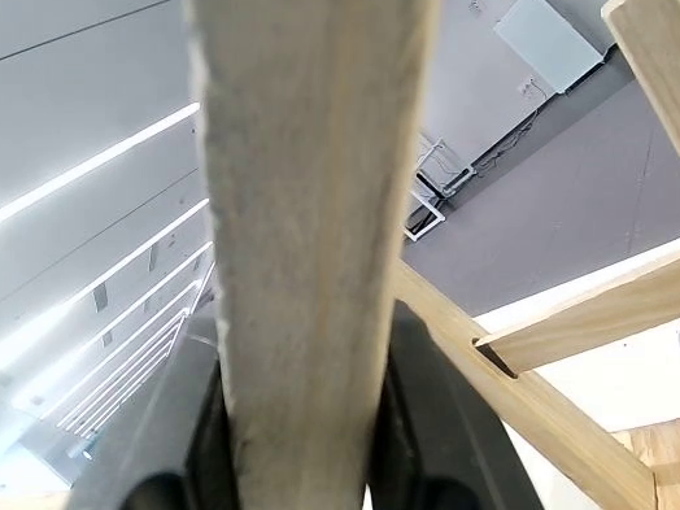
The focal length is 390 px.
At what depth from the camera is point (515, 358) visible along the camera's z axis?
0.23m

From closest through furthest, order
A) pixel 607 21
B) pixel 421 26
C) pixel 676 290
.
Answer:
pixel 421 26
pixel 607 21
pixel 676 290

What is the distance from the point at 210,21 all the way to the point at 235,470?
0.201 ft

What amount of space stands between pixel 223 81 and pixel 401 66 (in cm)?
2.1

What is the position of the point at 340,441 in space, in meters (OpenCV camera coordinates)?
(0.000, 0.029, 0.060)

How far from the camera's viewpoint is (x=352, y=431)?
0.06 meters

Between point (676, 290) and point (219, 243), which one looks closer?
point (219, 243)

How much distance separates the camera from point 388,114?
0.160 ft

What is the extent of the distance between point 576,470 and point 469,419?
0.733 ft

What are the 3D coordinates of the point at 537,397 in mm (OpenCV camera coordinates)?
(113, 82, 232)

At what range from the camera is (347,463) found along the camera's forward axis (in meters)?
0.06

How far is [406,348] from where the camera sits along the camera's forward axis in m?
0.07

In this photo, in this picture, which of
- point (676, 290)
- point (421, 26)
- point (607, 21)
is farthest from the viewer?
point (676, 290)

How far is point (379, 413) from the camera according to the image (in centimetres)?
6.2

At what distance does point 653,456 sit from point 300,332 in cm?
30.6

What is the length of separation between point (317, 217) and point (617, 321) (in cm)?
20.4

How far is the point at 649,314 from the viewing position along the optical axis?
0.628 feet

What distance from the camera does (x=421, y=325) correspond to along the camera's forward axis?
7.5 centimetres

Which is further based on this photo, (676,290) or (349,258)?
(676,290)

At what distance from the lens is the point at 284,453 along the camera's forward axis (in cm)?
5.9

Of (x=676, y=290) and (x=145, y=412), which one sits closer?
(x=145, y=412)

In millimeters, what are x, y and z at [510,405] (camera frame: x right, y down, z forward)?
(95, 85, 226)
